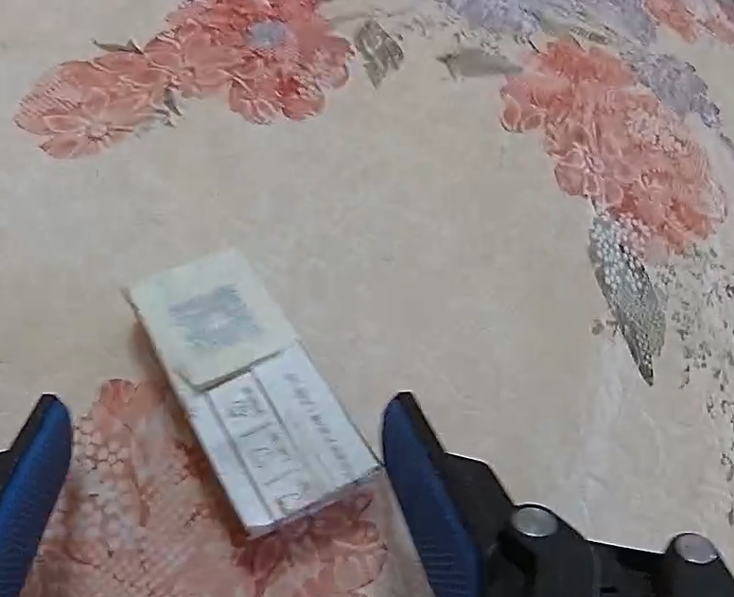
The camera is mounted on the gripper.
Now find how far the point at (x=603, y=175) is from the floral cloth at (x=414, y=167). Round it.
8 cm.

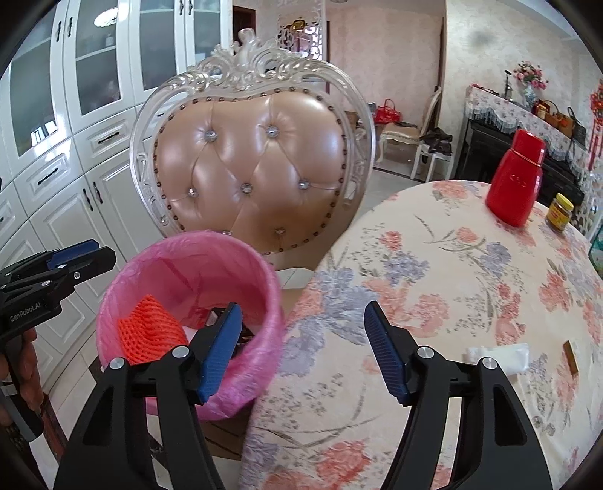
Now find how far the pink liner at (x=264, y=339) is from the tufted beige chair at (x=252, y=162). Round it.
35 cm.

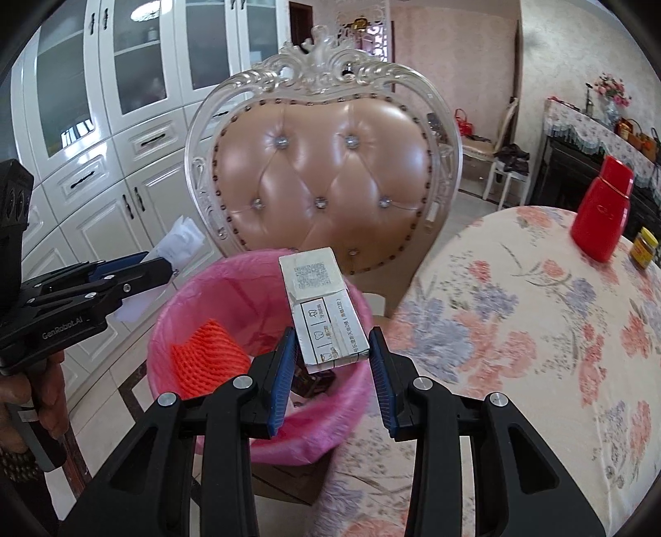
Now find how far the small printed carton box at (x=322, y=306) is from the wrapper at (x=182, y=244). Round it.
11 cm.

